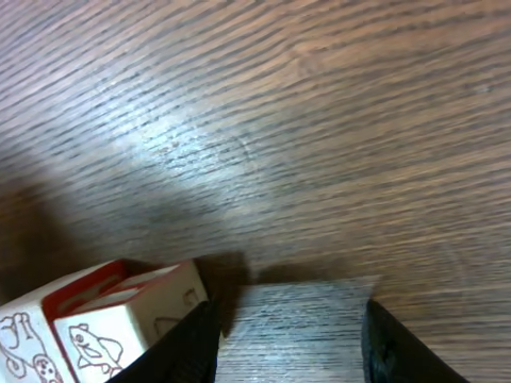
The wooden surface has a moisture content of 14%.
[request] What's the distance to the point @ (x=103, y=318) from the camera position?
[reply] Roughly 8.9 centimetres from the viewpoint.
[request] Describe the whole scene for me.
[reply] A brown wood-grain surface fills most of the view, with a soft patch of glare on the left. Two white and red blocks with black line drawings sit side by side in the lower left corner. Two dark gripper fingers poke in from the bottom edge, the left one right by the nearer block.
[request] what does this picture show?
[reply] A wrist-camera view of a wooden surface with a couple of white and red illustrated blocks at lower left and black gripper fingers at the bottom.
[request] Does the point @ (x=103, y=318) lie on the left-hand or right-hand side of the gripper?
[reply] Left, that's it.
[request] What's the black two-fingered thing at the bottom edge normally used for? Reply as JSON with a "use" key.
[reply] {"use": "gripping and picking up objects"}
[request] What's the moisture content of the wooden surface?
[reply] The wooden surface's moisture content is 14%.
